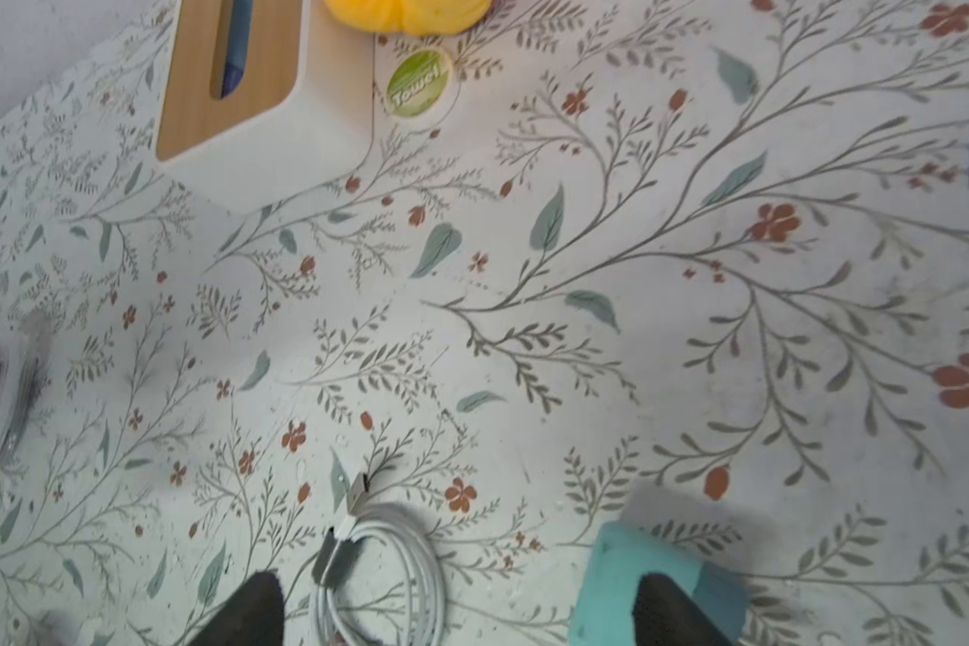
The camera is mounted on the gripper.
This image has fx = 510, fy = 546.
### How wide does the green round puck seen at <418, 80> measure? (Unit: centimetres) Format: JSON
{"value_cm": 4.2}

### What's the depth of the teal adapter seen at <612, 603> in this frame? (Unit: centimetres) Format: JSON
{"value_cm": 16.2}

